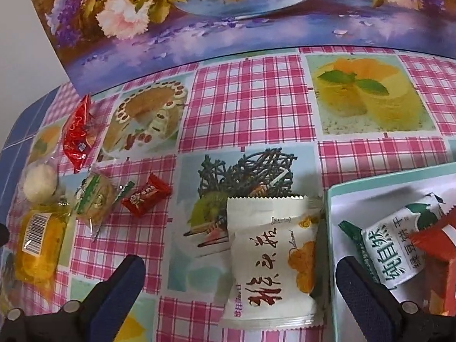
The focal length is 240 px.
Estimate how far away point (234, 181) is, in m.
0.185
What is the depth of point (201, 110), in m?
0.226
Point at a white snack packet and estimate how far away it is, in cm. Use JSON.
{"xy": [271, 233], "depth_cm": 14.5}
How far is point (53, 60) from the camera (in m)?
0.351
